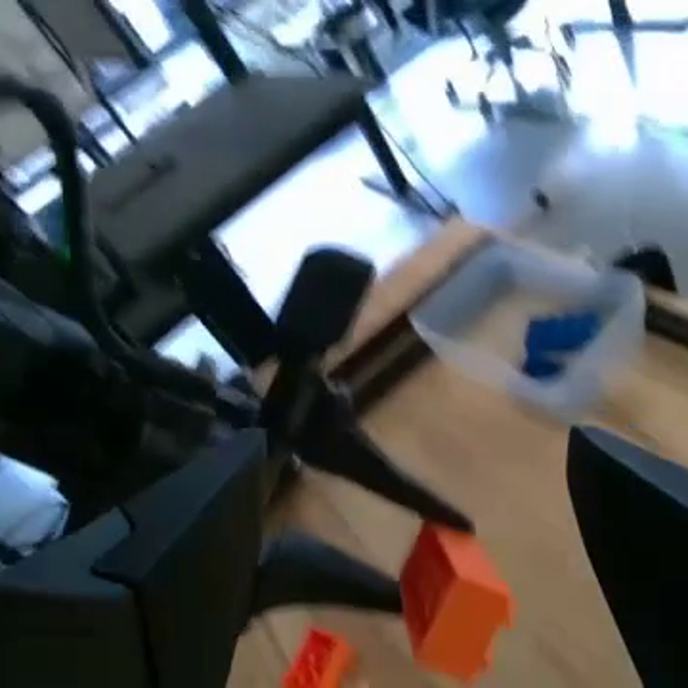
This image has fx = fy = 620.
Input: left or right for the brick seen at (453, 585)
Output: right
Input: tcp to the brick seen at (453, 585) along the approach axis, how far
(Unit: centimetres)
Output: 7.0 centimetres
